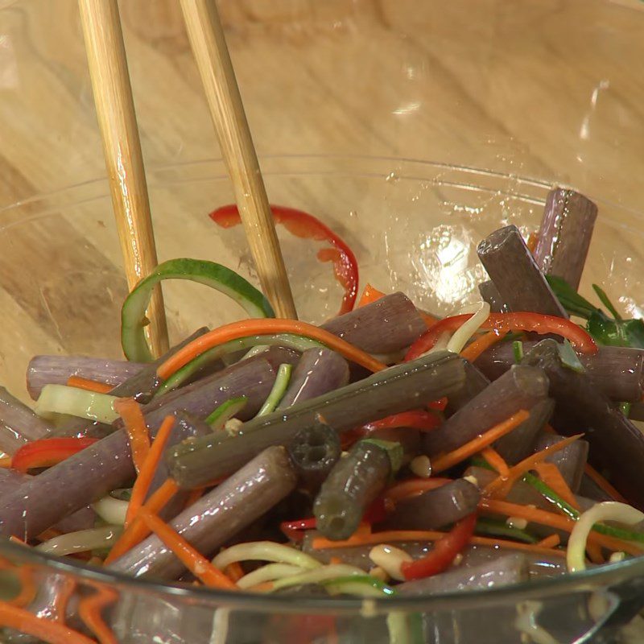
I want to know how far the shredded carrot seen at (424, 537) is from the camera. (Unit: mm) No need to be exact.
Roughly 294 mm.
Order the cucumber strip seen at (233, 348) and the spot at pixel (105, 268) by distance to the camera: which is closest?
The cucumber strip seen at (233, 348).
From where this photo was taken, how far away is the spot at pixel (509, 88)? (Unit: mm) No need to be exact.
Roughly 443 mm.
